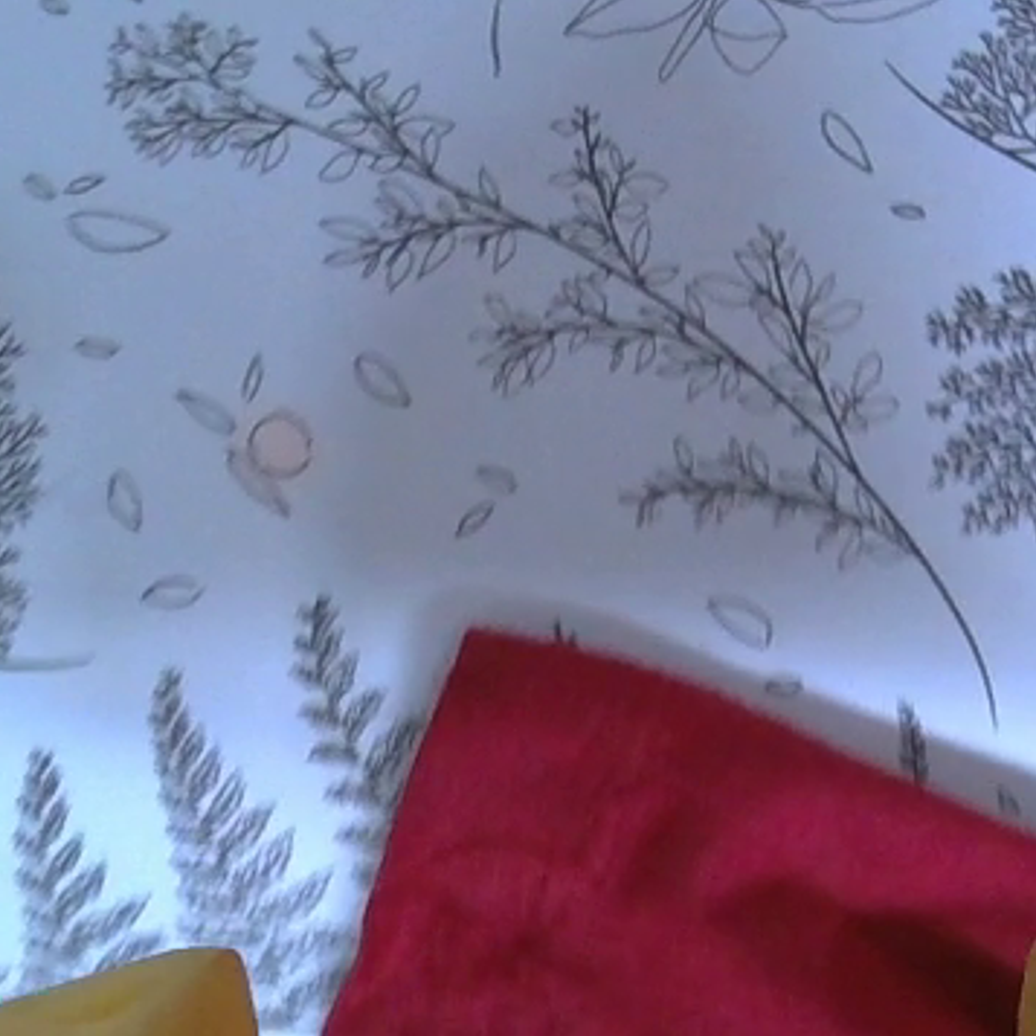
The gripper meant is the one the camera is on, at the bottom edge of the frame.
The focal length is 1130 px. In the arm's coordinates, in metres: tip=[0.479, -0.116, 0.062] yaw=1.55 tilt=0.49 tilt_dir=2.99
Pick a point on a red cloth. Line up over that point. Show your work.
Red cloth: pixel (674, 1014)
Where the gripper would land: (613, 883)
Offset right in the picture ≈ 0.006 m
Offset up in the picture ≈ -0.015 m
Picture right, in the arm's axes = (cos(yaw), sin(yaw)) = (cos(1.55), sin(1.55)) = (0.021, 1.000)
Picture up, in the arm's axes = (-sin(yaw), cos(yaw)) = (-1.000, 0.021)
Move = offset right × picture right + offset up × picture up = 0.006 × (0.021, 1.000) + (-0.015) × (-1.000, 0.021) = (0.015, 0.006) m
New position = tip + move = (0.479, -0.116) + (0.015, 0.006) = (0.494, -0.110) m
Length of the move = √(0.015² + 0.006²) = 0.016 m
Lined up to begin with (within 0.02 m)? 0.016 < 0.02, so yes
